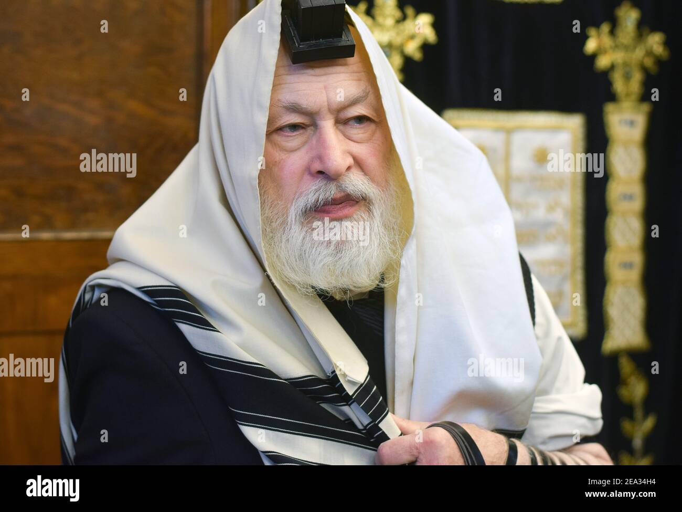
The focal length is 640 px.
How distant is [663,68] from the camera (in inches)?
138

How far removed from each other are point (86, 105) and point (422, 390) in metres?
1.92

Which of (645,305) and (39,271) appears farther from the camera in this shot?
(645,305)

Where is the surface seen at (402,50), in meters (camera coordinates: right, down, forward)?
(0.31, -1.04, 3.24)

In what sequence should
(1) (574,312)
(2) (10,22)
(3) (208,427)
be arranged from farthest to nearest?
(1) (574,312)
(2) (10,22)
(3) (208,427)

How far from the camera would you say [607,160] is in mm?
3482

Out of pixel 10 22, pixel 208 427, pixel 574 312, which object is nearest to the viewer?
pixel 208 427

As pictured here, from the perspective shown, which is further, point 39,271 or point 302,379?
point 39,271

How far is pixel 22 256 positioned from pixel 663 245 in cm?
328

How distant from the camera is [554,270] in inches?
137

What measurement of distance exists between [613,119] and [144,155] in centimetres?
245

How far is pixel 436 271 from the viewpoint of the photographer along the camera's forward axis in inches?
71.5

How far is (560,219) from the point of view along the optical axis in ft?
11.4

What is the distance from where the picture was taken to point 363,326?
186 cm

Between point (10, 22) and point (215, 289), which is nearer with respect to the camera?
point (215, 289)

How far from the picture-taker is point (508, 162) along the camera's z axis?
340 centimetres

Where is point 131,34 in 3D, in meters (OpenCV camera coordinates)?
(-0.90, -0.96, 2.75)

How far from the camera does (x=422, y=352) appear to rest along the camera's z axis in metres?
1.77

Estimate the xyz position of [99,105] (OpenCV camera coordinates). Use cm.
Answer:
(-104, -65, 274)

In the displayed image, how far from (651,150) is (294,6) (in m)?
2.55

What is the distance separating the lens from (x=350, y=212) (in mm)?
1781

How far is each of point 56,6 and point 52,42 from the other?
153 mm
